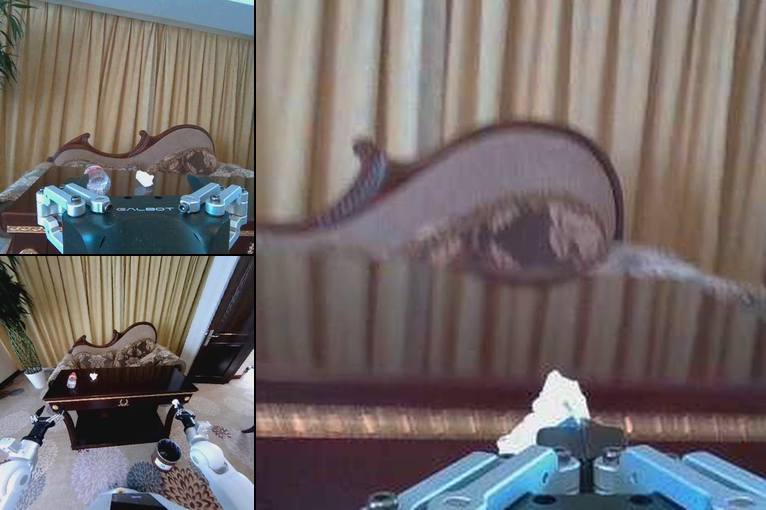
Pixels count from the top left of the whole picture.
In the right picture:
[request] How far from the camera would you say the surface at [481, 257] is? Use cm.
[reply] 177.1 cm
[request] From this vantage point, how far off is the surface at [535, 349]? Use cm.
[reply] 49.8 cm
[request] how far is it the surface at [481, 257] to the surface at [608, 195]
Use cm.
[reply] 53.7 cm
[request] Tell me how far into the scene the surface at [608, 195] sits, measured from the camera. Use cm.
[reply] 208.4 cm
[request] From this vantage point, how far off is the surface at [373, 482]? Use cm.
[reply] 42.8 cm
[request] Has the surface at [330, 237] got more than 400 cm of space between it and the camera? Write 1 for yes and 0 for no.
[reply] 0
